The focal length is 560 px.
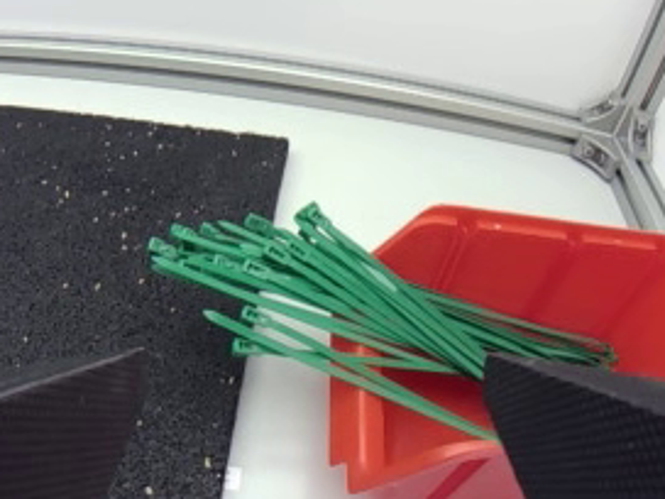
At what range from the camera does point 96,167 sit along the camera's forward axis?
0.444 m

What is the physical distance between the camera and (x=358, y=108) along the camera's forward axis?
0.574 meters

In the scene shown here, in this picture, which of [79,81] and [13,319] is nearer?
[13,319]

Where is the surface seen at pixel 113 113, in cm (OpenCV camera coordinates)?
(-22.2, -13.6, 52.1)

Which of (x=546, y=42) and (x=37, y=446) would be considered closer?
(x=37, y=446)

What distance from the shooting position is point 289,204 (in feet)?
1.535

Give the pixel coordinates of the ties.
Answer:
(323, 299)

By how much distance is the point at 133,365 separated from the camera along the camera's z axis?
0.097 meters

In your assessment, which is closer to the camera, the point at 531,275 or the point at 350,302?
the point at 350,302

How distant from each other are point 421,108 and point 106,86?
34.4 cm

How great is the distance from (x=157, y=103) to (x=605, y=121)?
0.490 m

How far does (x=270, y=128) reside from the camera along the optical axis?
1.767 feet

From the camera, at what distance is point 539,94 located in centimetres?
58.9

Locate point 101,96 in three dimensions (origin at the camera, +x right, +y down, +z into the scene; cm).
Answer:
(-24.6, -16.1, 53.9)

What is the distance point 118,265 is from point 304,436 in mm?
178

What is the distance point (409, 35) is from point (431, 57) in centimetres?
3.6

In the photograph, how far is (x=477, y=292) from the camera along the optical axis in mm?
342

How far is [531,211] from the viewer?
0.510 metres
